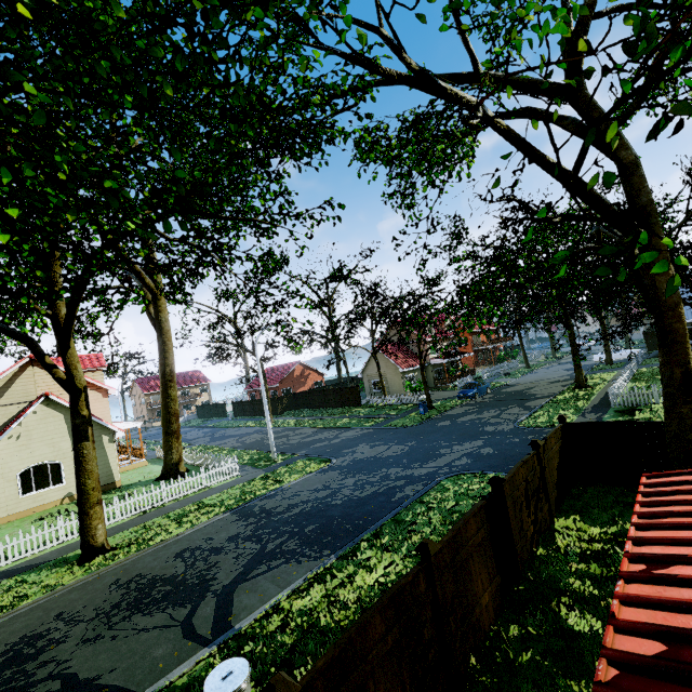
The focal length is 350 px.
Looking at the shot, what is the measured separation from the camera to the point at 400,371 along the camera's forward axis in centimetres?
3944

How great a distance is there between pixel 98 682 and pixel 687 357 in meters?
14.3

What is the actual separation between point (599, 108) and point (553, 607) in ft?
36.6

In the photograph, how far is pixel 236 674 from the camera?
17.2ft

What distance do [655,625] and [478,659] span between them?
5.44m

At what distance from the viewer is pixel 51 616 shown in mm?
9492

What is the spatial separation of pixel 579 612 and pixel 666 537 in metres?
5.32

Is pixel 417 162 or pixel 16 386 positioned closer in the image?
pixel 417 162

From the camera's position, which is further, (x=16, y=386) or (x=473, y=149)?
(x=16, y=386)

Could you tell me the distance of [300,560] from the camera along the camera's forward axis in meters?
10.0

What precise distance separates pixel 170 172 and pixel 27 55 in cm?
589

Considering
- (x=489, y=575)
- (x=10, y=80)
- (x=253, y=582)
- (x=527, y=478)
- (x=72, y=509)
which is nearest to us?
(x=10, y=80)

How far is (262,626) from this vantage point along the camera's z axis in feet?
24.8

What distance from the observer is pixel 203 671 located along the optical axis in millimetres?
6715

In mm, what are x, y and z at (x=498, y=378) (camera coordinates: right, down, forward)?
(18848, 4063, 42625)

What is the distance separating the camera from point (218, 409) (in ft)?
189

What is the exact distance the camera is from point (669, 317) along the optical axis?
7980mm

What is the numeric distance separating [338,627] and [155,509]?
13337 mm

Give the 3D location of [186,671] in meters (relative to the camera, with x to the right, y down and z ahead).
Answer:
(-3.13, 6.41, 6.80)

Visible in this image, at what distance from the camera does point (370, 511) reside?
12383 millimetres

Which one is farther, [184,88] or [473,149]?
[473,149]

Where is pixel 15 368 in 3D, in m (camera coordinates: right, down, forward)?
(-22.08, 1.48, 23.12)

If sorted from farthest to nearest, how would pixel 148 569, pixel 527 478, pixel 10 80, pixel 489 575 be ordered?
pixel 148 569
pixel 527 478
pixel 489 575
pixel 10 80
